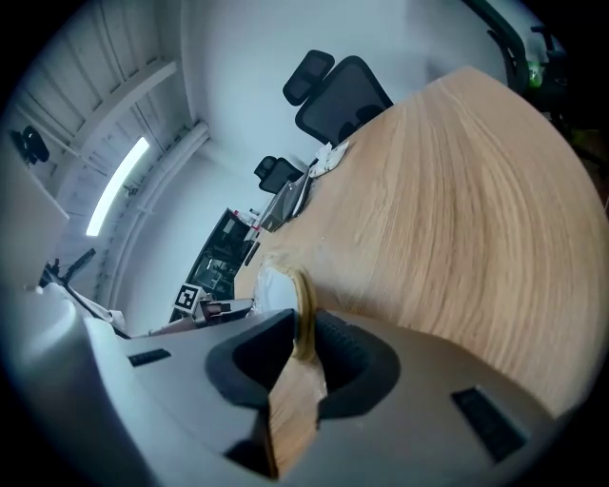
Taking 5 metres as the threshold, is the spot at column 245, row 164 beyond it from the camera?
(a) Yes (b) No
(b)
At what distance from the camera does the spot at column 206, row 217 appear?
(a) 0.70 metres (b) 2.38 metres (c) 1.59 metres (d) 1.06 metres
(b)
What depth would a depth sensor at the camera report for the spot at column 223, row 223?
(a) 9.49 metres (b) 4.96 metres (c) 18.13 metres (d) 2.60 metres
(d)
Kindly provide the distance between the spot at column 193, row 278 and the spot at column 245, row 164.
(a) 2.39 metres (b) 1.18 metres (c) 4.88 metres (d) 0.58 metres
(a)
How much farther from the viewer is the spot at column 261, row 199 than the spot at column 315, row 220?
(a) 1.68 metres (b) 2.46 metres
(b)
Order the slipper located at column 303, row 315 and the spot at column 193, row 278 by distance to the camera: which is closest?
(a) the slipper located at column 303, row 315 (b) the spot at column 193, row 278
(a)
What's the depth to the spot at column 297, row 246?
(a) 0.50 metres (b) 0.34 metres
(b)
